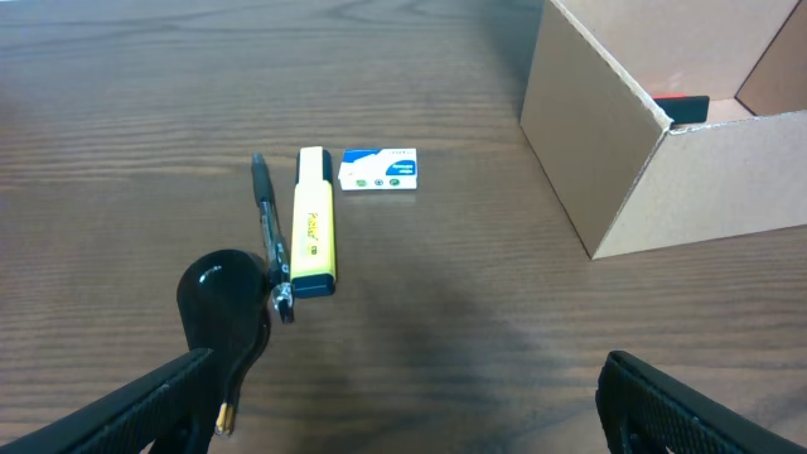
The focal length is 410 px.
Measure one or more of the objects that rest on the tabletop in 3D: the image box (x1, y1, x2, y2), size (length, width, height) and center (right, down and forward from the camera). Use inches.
- yellow highlighter: [291, 146, 337, 298]; [4.3, 1.0, 0.7]; [-2.2, -0.2, 10.3] in
- small white blue box: [338, 149, 417, 190]; [2.0, 1.0, 0.7]; [-0.7, -1.5, 11.2] in

